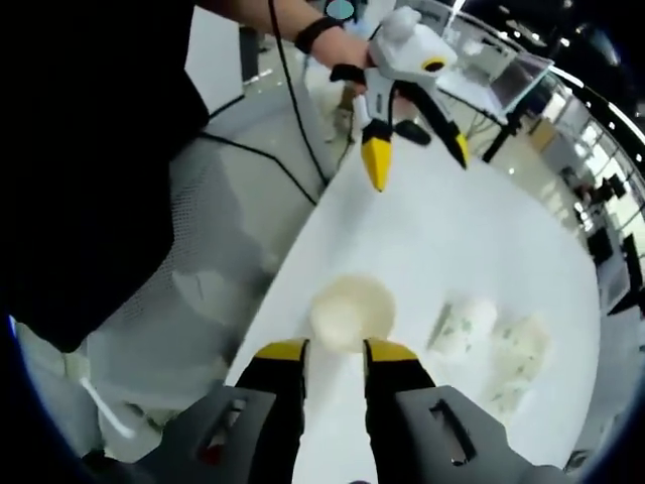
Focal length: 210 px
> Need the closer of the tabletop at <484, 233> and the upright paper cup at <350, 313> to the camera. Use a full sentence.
Comparing how far the tabletop at <484, 233> and the upright paper cup at <350, 313> are from the camera, the nearer is the upright paper cup.
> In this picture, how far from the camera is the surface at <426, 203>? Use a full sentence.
Measured from the camera, the surface at <426, 203> is 0.361 m away.
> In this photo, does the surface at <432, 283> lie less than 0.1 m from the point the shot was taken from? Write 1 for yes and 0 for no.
0
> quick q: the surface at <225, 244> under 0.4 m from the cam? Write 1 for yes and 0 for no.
1
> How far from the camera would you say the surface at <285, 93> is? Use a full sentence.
The range from the camera to the surface at <285, 93> is 0.235 m.
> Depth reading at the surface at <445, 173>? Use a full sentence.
In camera coordinates, the surface at <445, 173> has a depth of 0.413 m.
